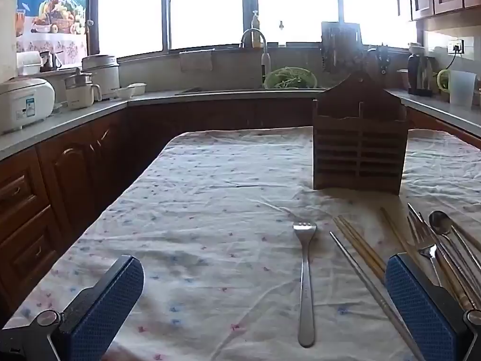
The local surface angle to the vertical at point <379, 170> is 0 degrees.
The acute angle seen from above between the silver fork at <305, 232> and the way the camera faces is 14 degrees.
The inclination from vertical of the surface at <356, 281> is 90 degrees.
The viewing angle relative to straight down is 67 degrees.
